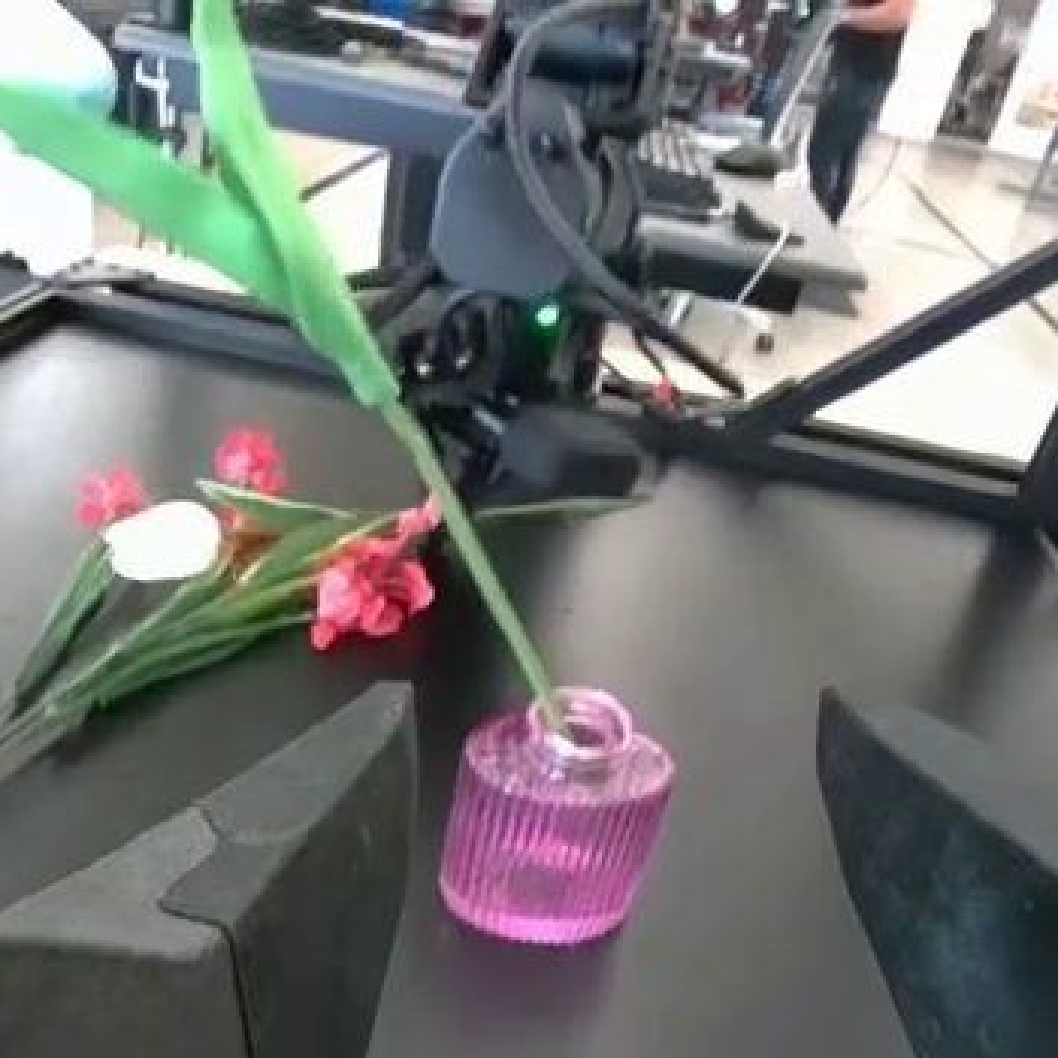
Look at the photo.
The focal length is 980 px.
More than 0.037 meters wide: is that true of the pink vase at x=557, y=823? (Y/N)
Y
